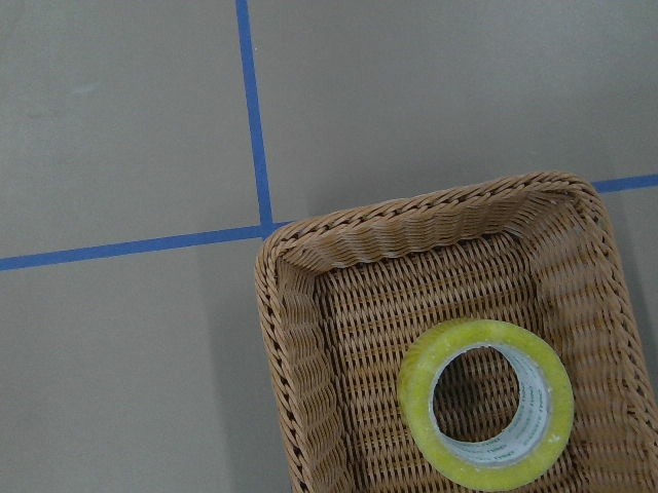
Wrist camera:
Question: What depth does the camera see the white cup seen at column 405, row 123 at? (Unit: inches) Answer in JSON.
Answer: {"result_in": null}

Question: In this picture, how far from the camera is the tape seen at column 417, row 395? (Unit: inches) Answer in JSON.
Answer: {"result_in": 12.7}

